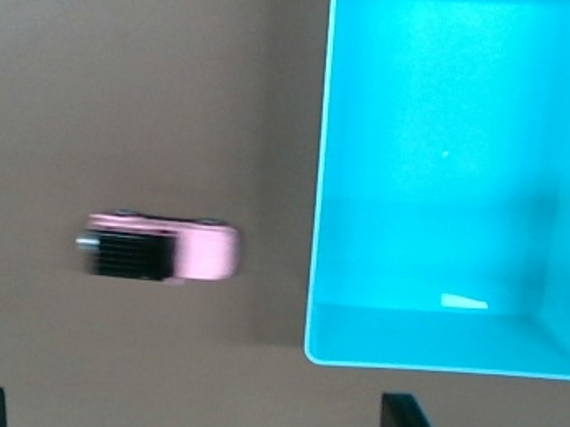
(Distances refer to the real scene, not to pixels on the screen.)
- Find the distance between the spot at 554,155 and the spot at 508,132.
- 4.8 centimetres
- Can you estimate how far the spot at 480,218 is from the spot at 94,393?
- 41.3 centimetres
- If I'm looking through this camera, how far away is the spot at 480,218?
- 60.4 centimetres
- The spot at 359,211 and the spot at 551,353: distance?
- 20.0 centimetres
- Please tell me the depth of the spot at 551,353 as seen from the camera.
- 56.4 centimetres
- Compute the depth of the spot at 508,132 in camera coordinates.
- 58.3 centimetres
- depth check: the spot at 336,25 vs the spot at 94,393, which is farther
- The spot at 94,393
